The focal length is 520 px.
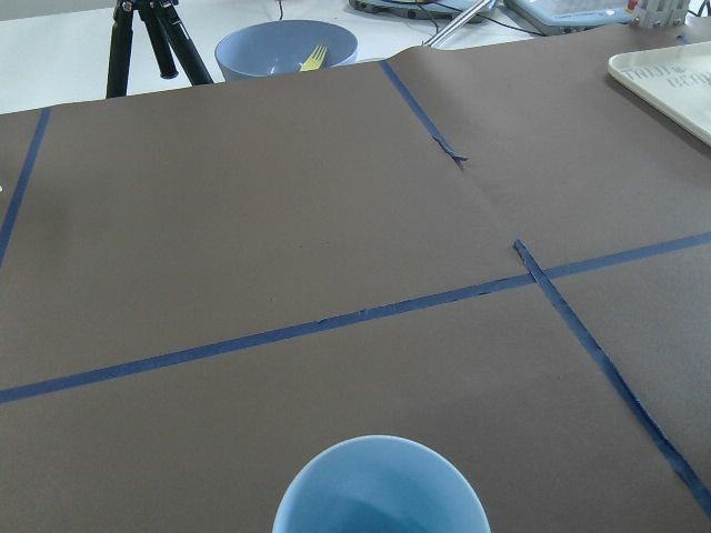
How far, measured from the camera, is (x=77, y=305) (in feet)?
1.23

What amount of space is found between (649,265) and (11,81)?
39.17 inches

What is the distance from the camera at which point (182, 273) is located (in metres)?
0.40

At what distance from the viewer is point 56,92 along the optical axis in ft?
2.76

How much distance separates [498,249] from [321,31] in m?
0.53

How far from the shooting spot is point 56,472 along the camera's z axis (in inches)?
11.36

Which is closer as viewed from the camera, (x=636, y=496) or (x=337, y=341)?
(x=636, y=496)

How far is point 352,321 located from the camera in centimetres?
36.0

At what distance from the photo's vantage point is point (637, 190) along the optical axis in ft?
1.50

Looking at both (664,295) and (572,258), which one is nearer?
(664,295)

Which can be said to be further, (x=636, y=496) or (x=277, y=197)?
(x=277, y=197)

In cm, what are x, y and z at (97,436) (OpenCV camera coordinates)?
(-15.2, 9.9, 30.3)

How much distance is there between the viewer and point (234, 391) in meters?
0.32

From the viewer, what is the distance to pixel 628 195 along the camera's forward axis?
451 mm

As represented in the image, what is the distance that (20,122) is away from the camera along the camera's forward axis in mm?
566

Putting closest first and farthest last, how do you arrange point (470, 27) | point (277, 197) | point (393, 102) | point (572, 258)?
point (572, 258) < point (277, 197) < point (393, 102) < point (470, 27)

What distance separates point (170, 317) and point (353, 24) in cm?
83.9

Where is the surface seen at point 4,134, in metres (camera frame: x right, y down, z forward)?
(-0.375, -0.144, 0.549)

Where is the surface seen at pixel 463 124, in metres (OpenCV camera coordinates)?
(0.113, -0.152, 0.542)

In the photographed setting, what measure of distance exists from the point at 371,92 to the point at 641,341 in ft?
1.30

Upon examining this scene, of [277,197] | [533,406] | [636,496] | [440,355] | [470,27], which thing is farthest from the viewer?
[470,27]

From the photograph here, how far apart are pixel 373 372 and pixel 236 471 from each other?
0.10 m

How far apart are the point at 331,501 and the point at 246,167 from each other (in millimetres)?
354
